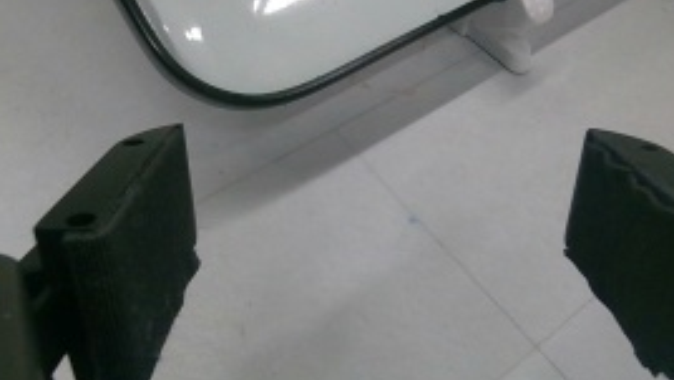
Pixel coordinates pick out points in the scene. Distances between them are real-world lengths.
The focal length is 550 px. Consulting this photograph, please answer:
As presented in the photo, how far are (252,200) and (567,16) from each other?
14.9 centimetres

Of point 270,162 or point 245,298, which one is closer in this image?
point 245,298

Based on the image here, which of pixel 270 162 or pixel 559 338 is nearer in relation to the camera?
pixel 559 338

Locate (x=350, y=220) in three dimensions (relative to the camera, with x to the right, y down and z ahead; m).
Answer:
(0.004, 0.009, 0.164)

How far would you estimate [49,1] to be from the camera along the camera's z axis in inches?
8.60

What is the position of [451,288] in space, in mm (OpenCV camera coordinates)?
(32, 28, 152)

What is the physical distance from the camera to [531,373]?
138mm

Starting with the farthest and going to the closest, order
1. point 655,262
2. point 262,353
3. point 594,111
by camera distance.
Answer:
point 594,111 > point 262,353 > point 655,262

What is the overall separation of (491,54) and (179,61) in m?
0.12

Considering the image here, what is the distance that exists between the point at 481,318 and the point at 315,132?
3.15 inches

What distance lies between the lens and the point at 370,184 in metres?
0.17

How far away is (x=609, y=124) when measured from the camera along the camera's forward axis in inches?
7.43

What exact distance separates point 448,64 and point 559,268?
87mm

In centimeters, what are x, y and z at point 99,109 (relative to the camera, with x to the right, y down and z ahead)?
(-8.0, -2.7, 18.7)

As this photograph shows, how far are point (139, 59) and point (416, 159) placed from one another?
107 mm

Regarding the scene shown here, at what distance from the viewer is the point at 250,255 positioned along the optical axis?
0.511ft

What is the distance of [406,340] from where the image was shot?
0.467 ft

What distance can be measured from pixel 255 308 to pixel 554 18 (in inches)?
6.53

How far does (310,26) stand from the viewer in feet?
0.50

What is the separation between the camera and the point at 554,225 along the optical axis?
0.16 meters

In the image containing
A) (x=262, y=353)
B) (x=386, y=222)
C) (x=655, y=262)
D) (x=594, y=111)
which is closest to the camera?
(x=655, y=262)

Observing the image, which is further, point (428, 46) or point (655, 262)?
point (428, 46)

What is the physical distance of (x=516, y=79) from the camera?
200mm
